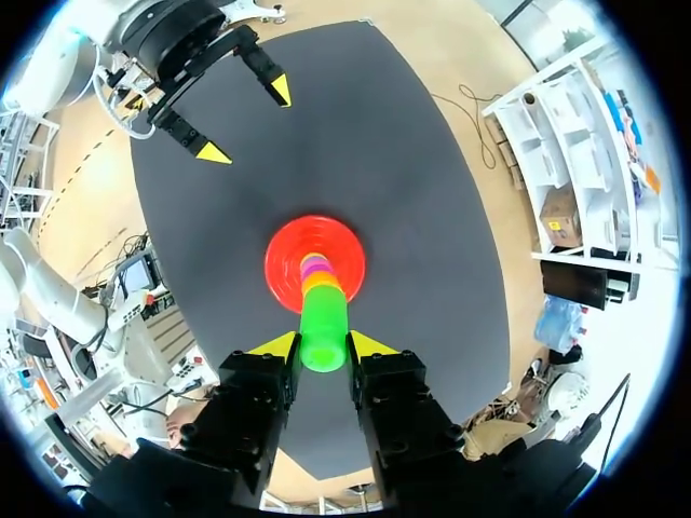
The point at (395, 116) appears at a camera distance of 38.4 centimetres.
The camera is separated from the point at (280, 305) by 39.8 centimetres.
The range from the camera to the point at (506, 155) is 110.4 centimetres.
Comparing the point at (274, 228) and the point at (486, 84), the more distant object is the point at (486, 84).
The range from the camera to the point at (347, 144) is 38.3 centimetres.
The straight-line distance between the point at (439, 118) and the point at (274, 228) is 41.4 centimetres.
